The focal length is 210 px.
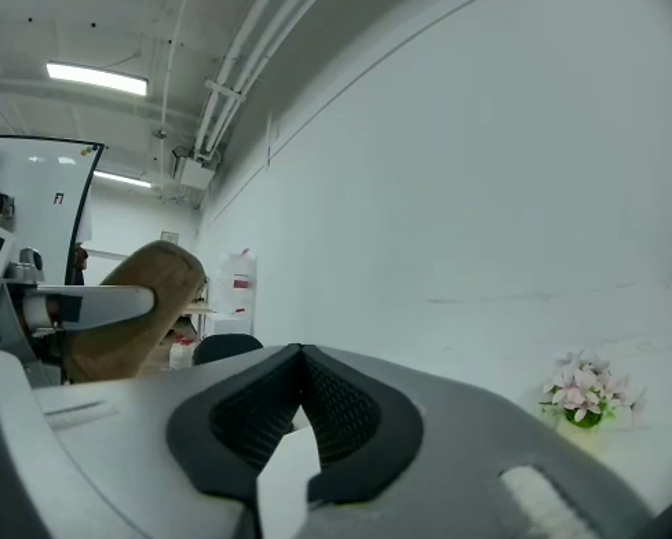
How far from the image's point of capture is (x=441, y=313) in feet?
1.835

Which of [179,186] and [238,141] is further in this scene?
[179,186]

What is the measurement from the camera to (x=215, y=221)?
282.1 cm

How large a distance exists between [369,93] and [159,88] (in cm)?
294.7

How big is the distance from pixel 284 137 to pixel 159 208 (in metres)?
4.526

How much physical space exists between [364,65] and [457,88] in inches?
23.05

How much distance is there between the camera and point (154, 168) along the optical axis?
2.991 meters

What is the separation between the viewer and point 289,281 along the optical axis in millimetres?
1115

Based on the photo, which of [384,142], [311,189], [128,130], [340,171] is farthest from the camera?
[128,130]

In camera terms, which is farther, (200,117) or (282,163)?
(200,117)

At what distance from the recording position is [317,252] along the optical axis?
0.967m

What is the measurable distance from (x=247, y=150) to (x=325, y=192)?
1.721 meters

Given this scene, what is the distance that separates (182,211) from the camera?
4.148 m

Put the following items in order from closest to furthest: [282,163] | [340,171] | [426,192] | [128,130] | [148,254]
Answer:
[148,254] < [426,192] < [340,171] < [282,163] < [128,130]

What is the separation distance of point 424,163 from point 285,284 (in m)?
0.891

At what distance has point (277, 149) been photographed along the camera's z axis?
4.614 ft

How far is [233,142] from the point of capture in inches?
96.96

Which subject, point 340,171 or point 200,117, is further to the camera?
point 200,117

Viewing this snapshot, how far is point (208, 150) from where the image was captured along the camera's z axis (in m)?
2.021

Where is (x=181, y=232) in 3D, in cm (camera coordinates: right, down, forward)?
(-374.1, -84.4, 415.8)

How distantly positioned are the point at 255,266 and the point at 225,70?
1600 millimetres

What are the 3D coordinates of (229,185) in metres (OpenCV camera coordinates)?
(-1.416, -1.119, 2.410)

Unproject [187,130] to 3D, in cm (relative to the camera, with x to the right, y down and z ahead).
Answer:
(-217.8, -207.5, 222.4)
